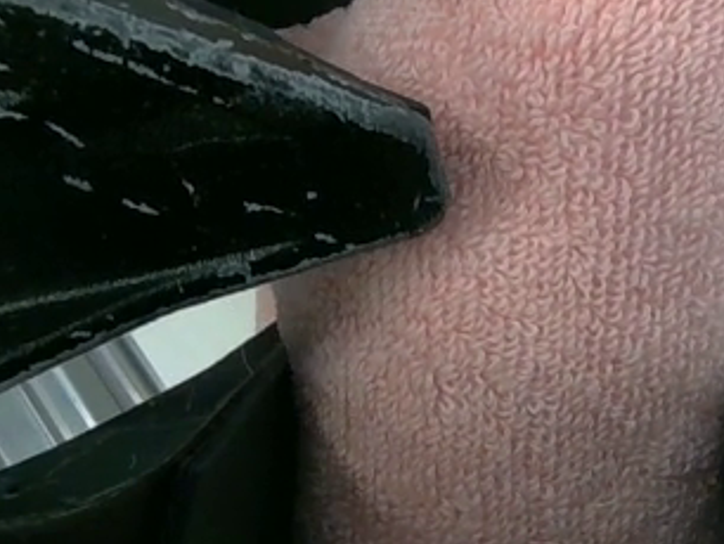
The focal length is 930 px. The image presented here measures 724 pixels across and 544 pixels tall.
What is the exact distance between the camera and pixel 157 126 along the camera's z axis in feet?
0.27

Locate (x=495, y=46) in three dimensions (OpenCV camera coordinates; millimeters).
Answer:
(14, -24, 98)

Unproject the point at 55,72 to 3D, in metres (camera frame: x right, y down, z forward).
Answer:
(-0.023, -0.015, 0.075)

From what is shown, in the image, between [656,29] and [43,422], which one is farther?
[43,422]

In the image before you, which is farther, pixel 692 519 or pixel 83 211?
pixel 692 519

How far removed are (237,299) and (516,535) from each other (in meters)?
0.15

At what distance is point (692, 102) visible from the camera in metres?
0.09

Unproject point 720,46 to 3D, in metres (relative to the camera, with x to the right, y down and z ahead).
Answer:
(0.037, -0.024, 0.092)

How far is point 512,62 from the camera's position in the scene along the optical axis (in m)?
0.10

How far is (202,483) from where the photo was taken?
0.09 metres

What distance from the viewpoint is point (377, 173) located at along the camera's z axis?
90 mm

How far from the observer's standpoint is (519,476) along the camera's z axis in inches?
4.04

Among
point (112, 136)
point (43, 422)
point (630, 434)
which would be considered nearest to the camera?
point (112, 136)

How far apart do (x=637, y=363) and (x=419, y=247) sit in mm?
27

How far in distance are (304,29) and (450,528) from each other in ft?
0.22

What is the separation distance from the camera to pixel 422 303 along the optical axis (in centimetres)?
10.4

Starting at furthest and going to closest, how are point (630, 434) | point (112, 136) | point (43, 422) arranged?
point (43, 422), point (630, 434), point (112, 136)

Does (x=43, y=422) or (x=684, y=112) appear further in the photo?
(x=43, y=422)

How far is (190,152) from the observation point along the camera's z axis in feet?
0.27

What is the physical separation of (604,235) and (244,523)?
5.0 cm

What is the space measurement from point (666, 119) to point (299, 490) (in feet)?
0.22

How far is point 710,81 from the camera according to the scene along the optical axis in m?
0.09
